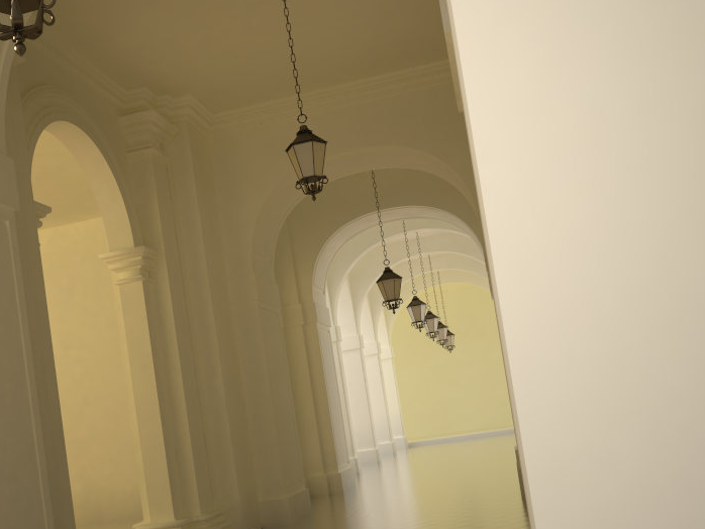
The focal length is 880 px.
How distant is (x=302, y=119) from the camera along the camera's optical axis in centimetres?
1425

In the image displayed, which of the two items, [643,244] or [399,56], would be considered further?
[399,56]

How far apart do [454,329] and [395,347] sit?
8.97 ft

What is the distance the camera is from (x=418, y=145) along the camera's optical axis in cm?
1387

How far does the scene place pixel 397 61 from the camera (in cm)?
1351

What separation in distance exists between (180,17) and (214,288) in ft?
13.3

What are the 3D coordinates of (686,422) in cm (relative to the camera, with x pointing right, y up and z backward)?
(16, -7, -42)

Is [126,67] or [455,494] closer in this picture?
[126,67]

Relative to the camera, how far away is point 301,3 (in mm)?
11204

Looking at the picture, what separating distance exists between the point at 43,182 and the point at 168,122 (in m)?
4.61

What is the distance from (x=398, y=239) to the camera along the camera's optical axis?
27159 mm

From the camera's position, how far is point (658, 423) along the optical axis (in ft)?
1.38

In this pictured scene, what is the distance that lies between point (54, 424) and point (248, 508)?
5153 millimetres

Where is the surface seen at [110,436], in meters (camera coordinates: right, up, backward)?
(-5.29, -3.75, -18.79)

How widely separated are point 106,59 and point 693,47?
1203 centimetres

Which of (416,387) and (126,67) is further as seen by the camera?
(416,387)

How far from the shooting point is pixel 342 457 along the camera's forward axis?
18.5 metres

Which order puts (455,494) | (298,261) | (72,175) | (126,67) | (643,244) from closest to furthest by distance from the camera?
(643,244) < (126,67) < (455,494) < (72,175) < (298,261)

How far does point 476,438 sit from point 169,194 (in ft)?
75.9

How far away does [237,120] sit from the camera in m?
14.3

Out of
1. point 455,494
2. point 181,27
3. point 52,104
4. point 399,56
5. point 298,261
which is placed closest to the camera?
point 52,104

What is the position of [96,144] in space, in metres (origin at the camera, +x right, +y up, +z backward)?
(-3.32, 1.55, -11.51)

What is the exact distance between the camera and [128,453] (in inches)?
735
